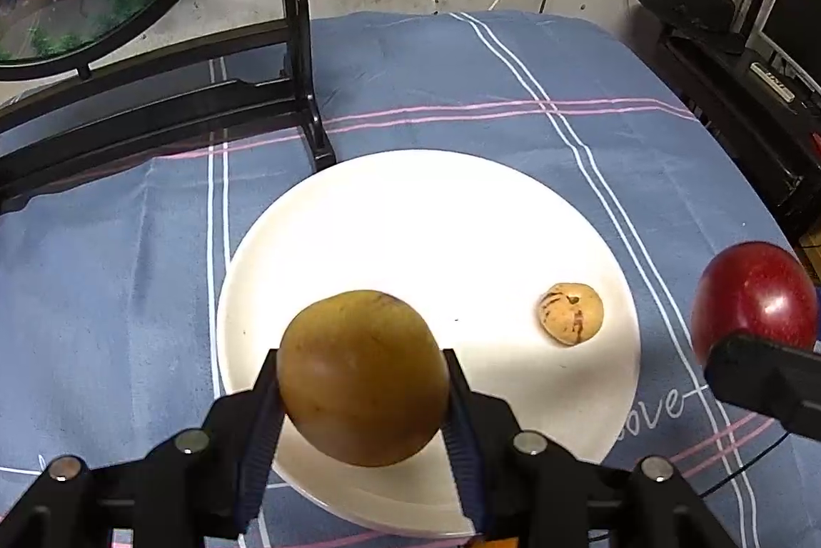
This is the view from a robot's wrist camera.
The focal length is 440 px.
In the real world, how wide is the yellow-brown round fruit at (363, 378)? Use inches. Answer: about 1.6 in
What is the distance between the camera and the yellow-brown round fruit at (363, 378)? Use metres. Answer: about 0.091 m
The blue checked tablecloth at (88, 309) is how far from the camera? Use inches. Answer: about 10.7 in
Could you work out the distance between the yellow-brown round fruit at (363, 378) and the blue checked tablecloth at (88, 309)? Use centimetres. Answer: about 26.8 cm
